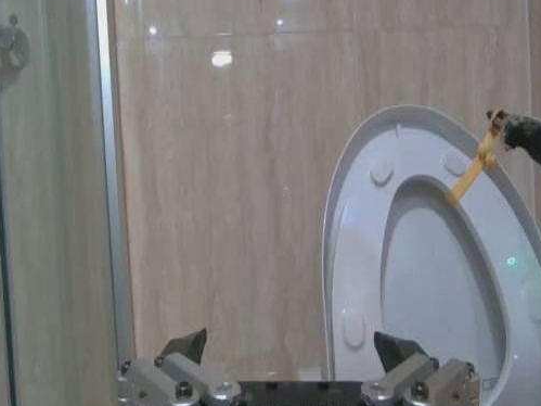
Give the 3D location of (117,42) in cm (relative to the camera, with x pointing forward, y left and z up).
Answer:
(85.2, 36.3, 28.4)

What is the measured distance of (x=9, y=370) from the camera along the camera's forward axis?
44.0cm

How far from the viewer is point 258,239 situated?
87.6cm

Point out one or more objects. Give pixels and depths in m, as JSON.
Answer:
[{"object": "tag", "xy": [473, 166], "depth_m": 0.614}, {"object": "lid", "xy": [437, 268], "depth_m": 0.619}]

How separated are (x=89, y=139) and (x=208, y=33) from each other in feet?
1.093

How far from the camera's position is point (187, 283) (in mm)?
860

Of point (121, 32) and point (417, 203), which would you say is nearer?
point (417, 203)

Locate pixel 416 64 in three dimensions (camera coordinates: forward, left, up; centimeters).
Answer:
(92.3, -38.4, 27.2)

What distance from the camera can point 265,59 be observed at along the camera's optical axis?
0.884m

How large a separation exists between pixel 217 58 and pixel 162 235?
0.352 m

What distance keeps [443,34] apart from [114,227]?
914 mm

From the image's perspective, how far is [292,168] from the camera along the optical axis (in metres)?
0.891

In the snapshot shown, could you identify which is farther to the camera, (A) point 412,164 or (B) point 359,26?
(B) point 359,26

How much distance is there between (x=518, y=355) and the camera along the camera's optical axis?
526 mm

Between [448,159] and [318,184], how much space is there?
13.35 inches

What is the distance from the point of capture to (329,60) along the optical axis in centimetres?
90.0

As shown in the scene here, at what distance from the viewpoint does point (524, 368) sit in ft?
1.720
